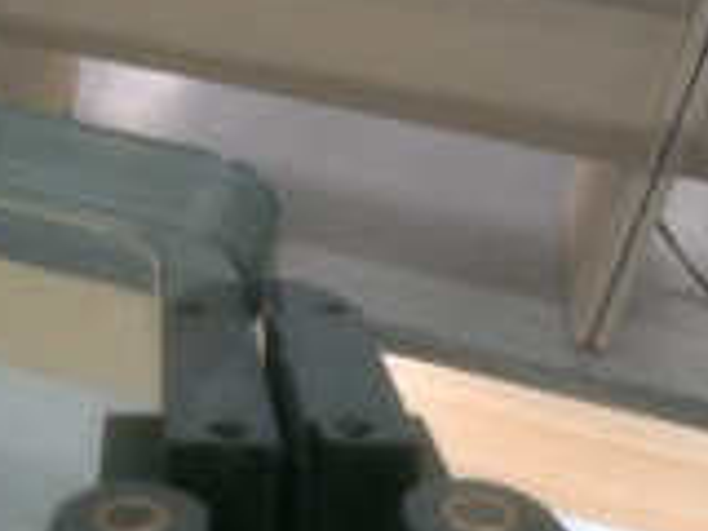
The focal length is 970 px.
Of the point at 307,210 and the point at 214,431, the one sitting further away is the point at 307,210.
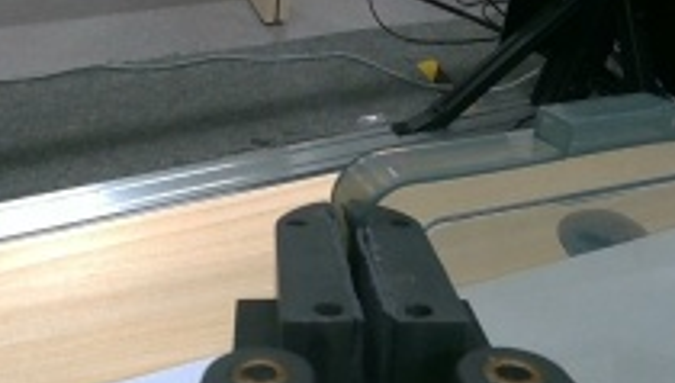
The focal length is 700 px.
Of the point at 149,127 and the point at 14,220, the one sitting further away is the point at 149,127.
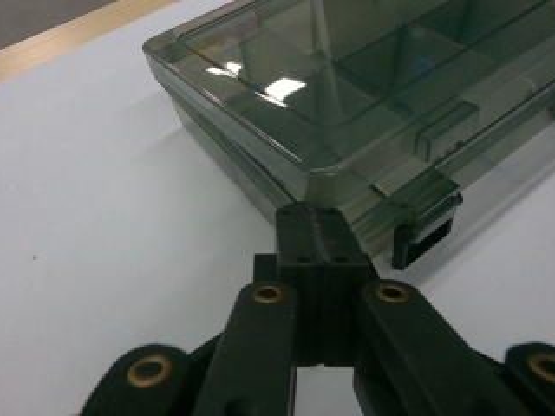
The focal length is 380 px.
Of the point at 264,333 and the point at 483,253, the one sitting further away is the point at 483,253.
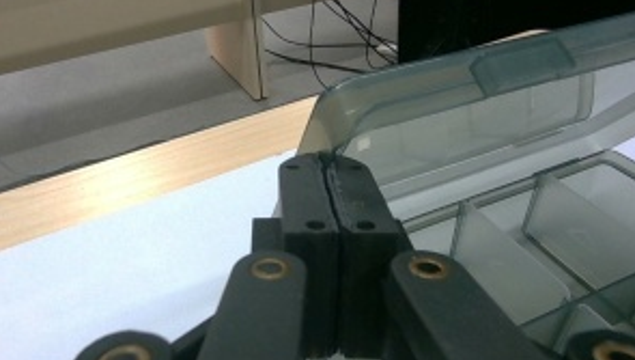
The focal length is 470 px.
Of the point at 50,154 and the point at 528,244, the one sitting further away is the point at 50,154.
